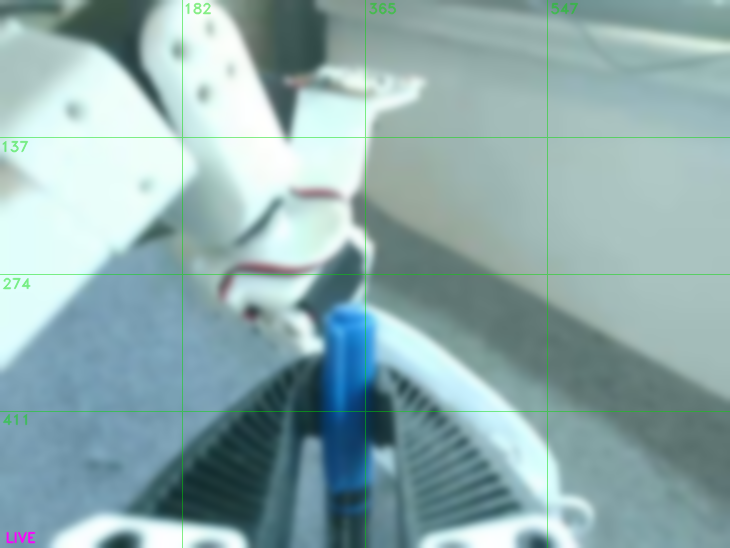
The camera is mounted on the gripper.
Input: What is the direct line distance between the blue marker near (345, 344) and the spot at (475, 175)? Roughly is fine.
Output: around 499 mm
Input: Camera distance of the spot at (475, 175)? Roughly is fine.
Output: around 585 mm
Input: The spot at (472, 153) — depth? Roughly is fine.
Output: around 577 mm
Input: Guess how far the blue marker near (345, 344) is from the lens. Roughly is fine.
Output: around 118 mm
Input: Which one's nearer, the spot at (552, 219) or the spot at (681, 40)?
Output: the spot at (681, 40)
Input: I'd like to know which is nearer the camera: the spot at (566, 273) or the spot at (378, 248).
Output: the spot at (566, 273)
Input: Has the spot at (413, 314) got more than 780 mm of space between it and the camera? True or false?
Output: false
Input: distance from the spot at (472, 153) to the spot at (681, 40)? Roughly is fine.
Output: around 234 mm
